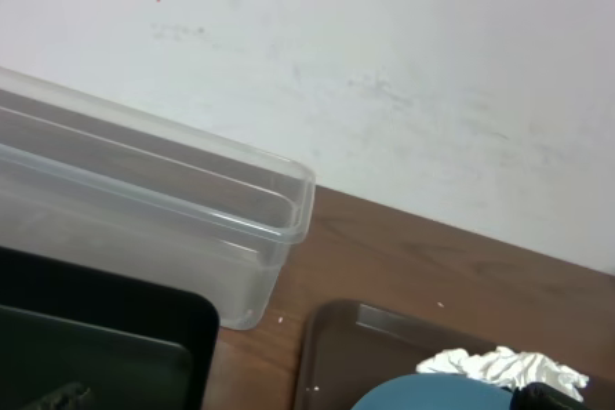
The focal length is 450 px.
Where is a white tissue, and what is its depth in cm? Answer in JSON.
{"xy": [503, 367], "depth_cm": 35.5}
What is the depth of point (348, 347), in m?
0.36
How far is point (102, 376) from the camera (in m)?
0.28
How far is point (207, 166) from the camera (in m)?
0.41
